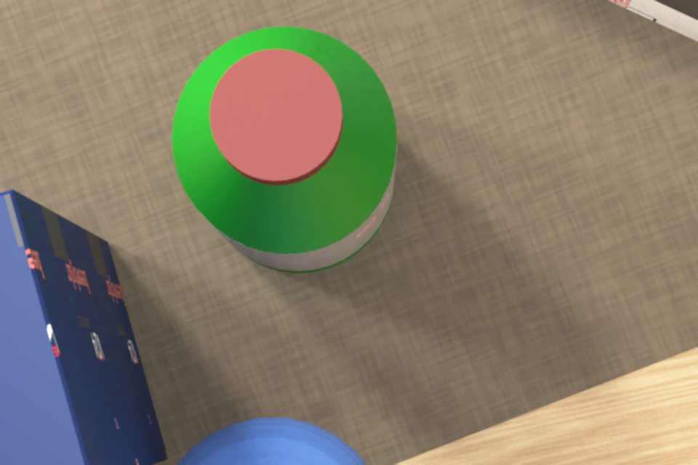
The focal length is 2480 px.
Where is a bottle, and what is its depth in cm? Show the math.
Position in the image: (288, 147)
Endpoints: (212, 225), (370, 67)
Apparent size = √((370 - 212)² + (225 - 67)²) = 223 px
Actual size ≈ 5.5 cm
Distance = focal length × actual size / apparent size = 2480 × 5.5 / 223 = 61.2 cm
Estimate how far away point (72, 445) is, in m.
0.53
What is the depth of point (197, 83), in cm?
60.6
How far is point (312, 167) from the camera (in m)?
0.56
